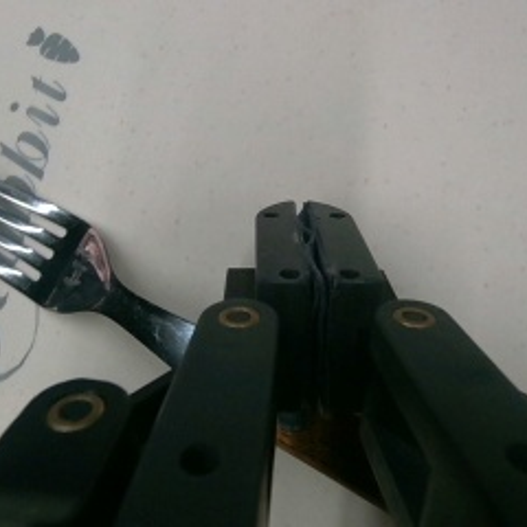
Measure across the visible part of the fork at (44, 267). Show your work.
Physical size: about 2.4 cm
Edge pixels: (26, 296), (76, 218)
Apparent size = sqrt((76 - 26)^2 + (296 - 218)^2) = 93 px
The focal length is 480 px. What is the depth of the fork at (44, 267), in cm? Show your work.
Depth = focal length * physical size / apparent size = 480 * 2.4 / 93 = 12.4 cm
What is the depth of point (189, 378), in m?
0.063
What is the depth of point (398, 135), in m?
0.113
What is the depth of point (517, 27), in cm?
11.2
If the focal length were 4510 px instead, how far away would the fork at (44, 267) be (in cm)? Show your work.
Depth = focal length * physical size / apparent size = 4510 * 2.4 / 93 = 116.4 cm
